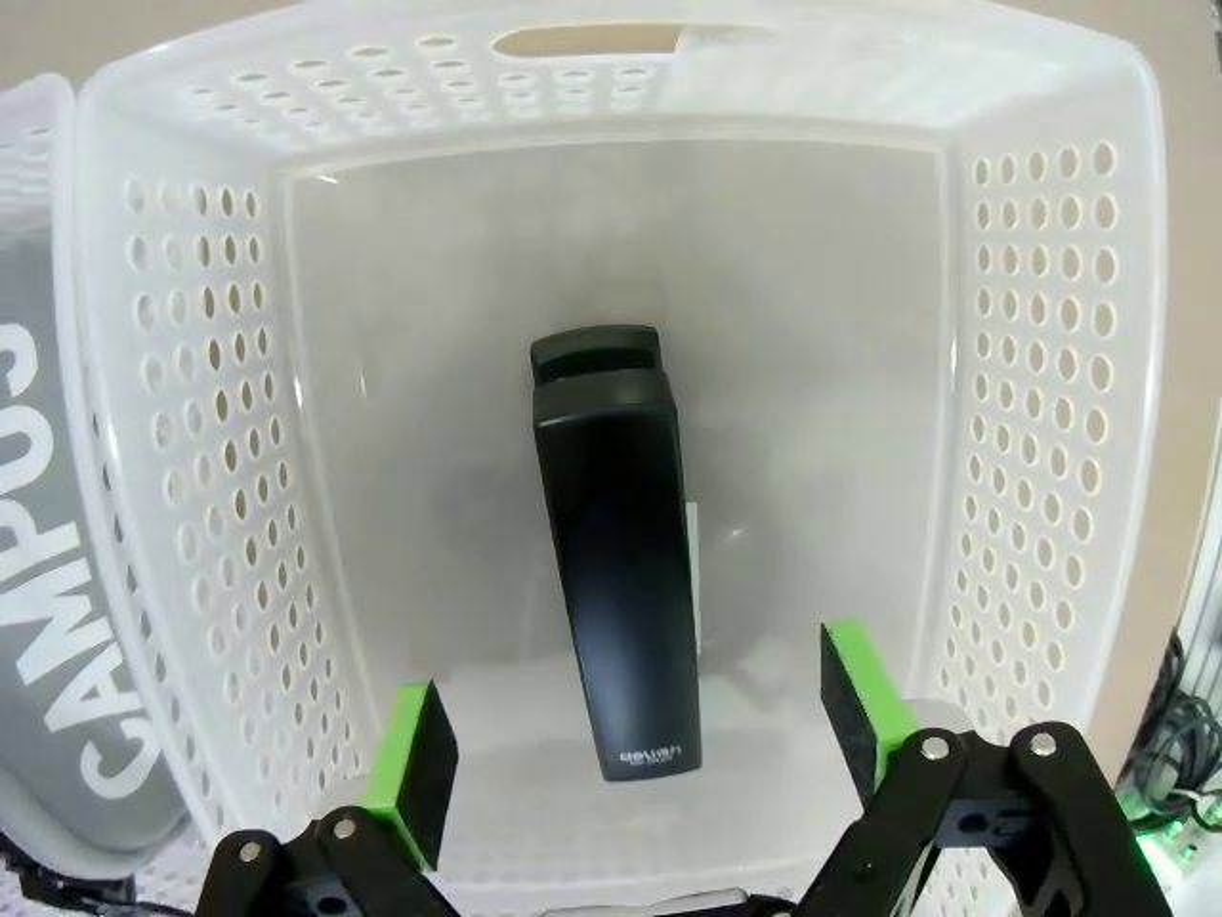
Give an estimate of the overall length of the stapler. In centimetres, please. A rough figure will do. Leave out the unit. 12
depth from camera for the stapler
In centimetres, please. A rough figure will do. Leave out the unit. 14
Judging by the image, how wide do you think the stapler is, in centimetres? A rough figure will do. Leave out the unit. 3
